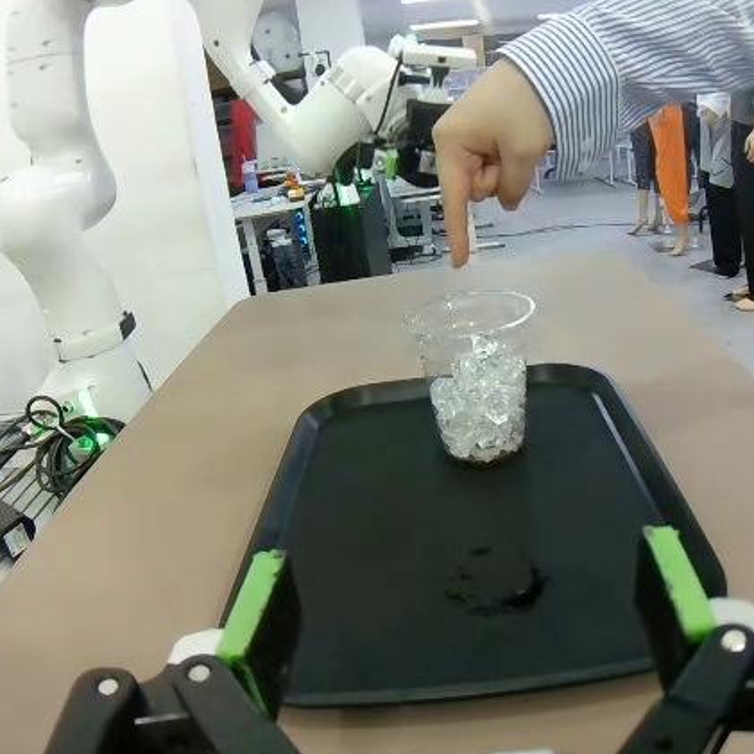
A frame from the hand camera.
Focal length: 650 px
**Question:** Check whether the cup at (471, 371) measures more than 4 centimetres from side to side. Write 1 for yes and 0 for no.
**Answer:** 1

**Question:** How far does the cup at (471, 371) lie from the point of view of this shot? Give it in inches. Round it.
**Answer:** About 16 inches from the camera.

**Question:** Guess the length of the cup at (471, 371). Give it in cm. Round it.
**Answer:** I'd put the cup at (471, 371) at 12 centimetres.

